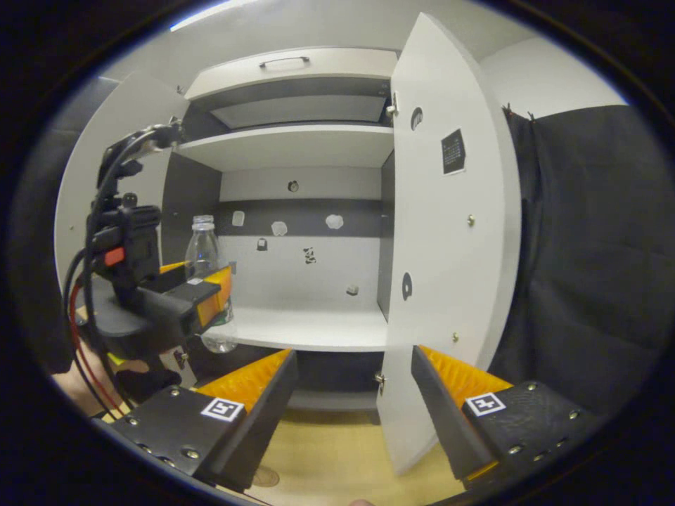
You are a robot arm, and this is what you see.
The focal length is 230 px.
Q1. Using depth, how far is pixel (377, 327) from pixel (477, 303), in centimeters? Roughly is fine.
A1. 35 centimeters.

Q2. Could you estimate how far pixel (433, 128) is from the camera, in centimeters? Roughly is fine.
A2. 19 centimeters.

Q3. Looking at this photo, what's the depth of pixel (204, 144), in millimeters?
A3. 359 millimeters.

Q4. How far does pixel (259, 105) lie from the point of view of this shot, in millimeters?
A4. 444 millimeters.

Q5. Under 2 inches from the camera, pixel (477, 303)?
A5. No.

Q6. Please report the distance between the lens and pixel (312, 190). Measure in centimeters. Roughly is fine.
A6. 60 centimeters.

